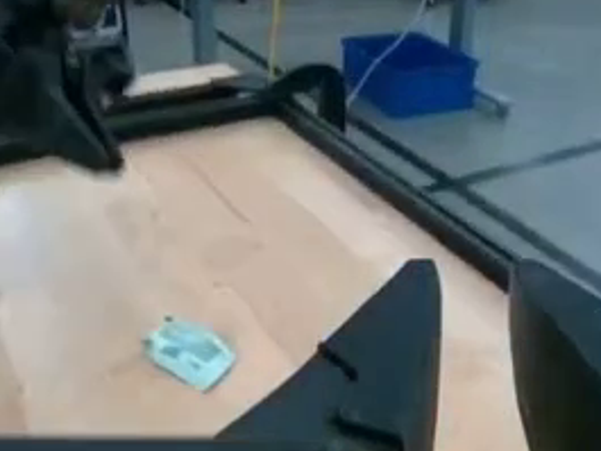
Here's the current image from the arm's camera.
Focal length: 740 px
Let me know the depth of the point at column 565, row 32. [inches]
From the viewpoint of this photo, the point at column 565, row 32 is 157.5 inches away.
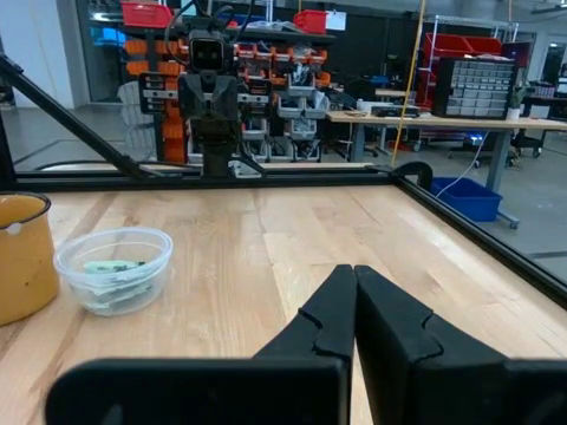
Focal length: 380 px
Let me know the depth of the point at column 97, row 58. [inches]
From the viewpoint of this photo, the point at column 97, row 58 is 199.0 inches away.
